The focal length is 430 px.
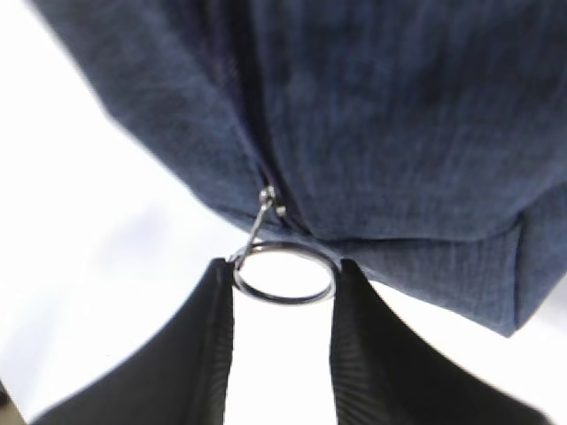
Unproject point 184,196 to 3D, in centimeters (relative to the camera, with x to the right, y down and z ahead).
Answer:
(-6.6, 0.0, 28.3)

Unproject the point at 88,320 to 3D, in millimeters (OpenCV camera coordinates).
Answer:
(-128, 80, 285)

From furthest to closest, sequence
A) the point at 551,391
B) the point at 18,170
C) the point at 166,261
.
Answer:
1. the point at 18,170
2. the point at 166,261
3. the point at 551,391

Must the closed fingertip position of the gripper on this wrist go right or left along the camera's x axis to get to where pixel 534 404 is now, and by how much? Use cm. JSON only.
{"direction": "right", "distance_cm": 9.6}

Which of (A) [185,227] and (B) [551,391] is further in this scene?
(A) [185,227]

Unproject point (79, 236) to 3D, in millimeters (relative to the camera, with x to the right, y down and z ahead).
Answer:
(-149, 29, 316)

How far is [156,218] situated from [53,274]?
0.095m

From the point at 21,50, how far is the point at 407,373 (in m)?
0.503

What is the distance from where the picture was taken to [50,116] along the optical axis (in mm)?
382

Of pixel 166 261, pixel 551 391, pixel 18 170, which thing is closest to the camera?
pixel 551 391

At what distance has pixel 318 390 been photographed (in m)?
0.205

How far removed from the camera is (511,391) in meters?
0.171

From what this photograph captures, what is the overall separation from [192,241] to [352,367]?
0.650 ft

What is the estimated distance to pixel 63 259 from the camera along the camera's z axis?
0.316 meters

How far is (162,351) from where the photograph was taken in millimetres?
75

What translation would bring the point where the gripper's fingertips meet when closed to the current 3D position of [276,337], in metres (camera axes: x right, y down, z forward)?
(-0.003, 0.047, 0.101)

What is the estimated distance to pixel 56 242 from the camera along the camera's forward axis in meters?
0.326

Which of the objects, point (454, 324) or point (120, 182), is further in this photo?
point (120, 182)

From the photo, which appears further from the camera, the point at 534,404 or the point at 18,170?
the point at 18,170

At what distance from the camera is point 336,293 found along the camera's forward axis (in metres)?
0.099

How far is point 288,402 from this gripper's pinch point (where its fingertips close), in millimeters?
115

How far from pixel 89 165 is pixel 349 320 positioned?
0.993 feet

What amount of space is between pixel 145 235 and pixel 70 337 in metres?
0.083

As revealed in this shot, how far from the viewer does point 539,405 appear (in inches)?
6.52

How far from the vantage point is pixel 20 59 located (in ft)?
1.435

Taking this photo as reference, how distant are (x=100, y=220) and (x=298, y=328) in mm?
173

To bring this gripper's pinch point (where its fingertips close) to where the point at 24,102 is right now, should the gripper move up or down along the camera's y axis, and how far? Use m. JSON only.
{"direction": "up", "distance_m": 0.113}
